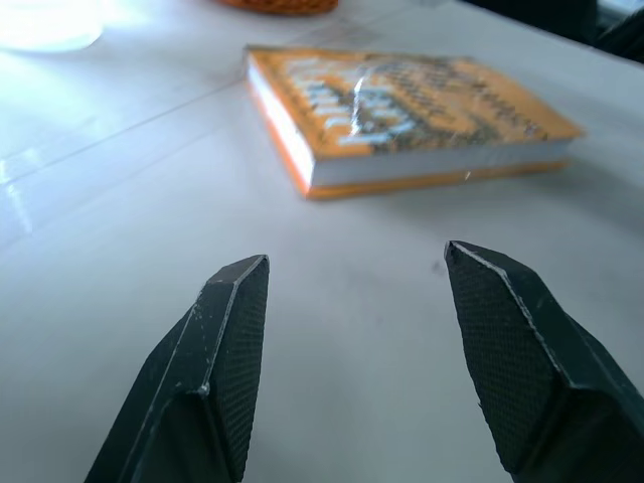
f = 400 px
Work out how far the yellow book seen at (403, 112) is from the camera's viewpoint. In cm, please. No need to be exact. Write numbers in words. twenty-seven centimetres
Is it the surface at (236, 442) or the surface at (257, 280) that's farther from the camera? the surface at (257, 280)
Would you say the surface at (100, 203) lies more than 30 centimetres from where the camera is? True or false? false
how far away is the surface at (285, 162) from the camera in this shot
In cm, please. No need to be exact. Write numbers in words. twenty-six centimetres
Distance of the surface at (306, 87) from the lens? In cm, please. No need to be exact. Write numbers in words. twenty-eight centimetres
Could you estimate how far the surface at (295, 71) is from the camera? In cm, please. No need to be exact. Write numbers in words. twenty-nine centimetres
distance from camera to the surface at (441, 94)? In cm, please. No need to be exact. Write numbers in words. thirty-one centimetres
